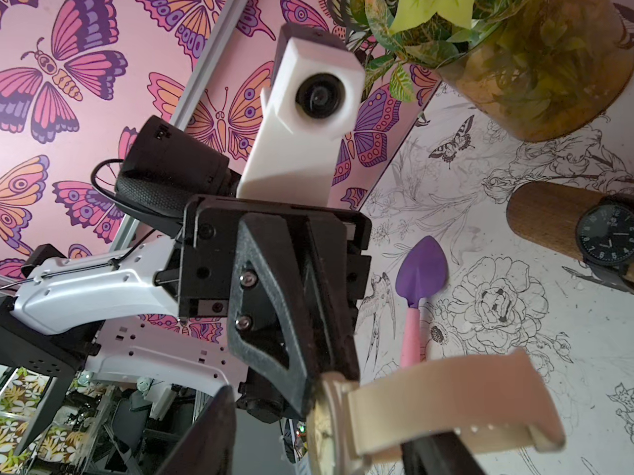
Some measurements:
- If this photo is mirrored horizontally, which side of the cream-strapped watch at 360,412 will the slim black watch at 613,231 be on, left or right?
- Left
- If the two objects were actually the same size, which would look smaller in the image, the slim black watch at 613,231 or the cream-strapped watch at 360,412?
- The slim black watch
- Which should a helper touch first if told to work through the objects from left to right in this photo, the cream-strapped watch at 360,412 or the slim black watch at 613,231?
- The cream-strapped watch
- Considering only the cream-strapped watch at 360,412 and the slim black watch at 613,231, is the slim black watch at 613,231 in the foreground or the background?
- The background
